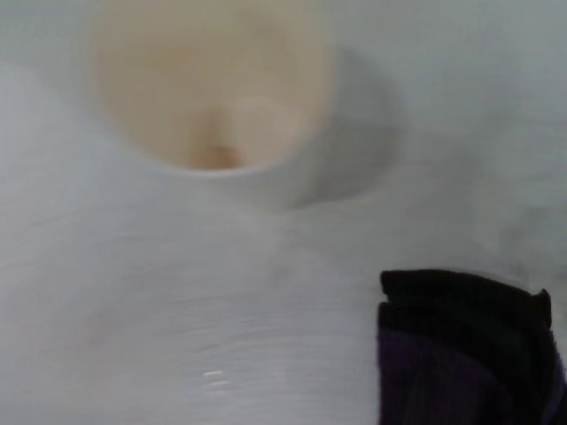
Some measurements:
Question: From this vantage point, how far off is the spot at pixel (530,188)? [cm] Leave out the unit.
Answer: 20.7

Question: Need depth of the spot at pixel (350,197) from the camera. [cm] Leave out the unit.
Answer: 21.1

Question: Tell me the distance from the camera to the spot at pixel (305,265). [cm] Leave out the unit.
Answer: 20.9

Question: Range to the spot at pixel (20,218)? [cm] Leave out the unit.
Answer: 21.6

Question: Camera distance of the spot at pixel (146,325)? [cm] Leave out the unit.
Answer: 20.7

